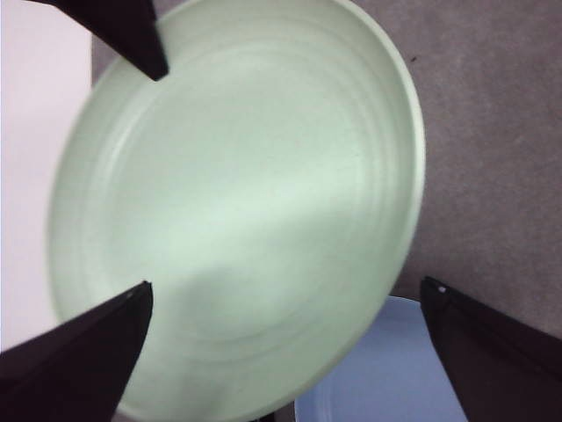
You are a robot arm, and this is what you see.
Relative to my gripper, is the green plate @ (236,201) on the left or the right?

Left.

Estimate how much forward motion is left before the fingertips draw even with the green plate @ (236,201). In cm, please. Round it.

About 7 centimetres.

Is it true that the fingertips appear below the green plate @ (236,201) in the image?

Yes.

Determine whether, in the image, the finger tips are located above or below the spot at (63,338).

Above.

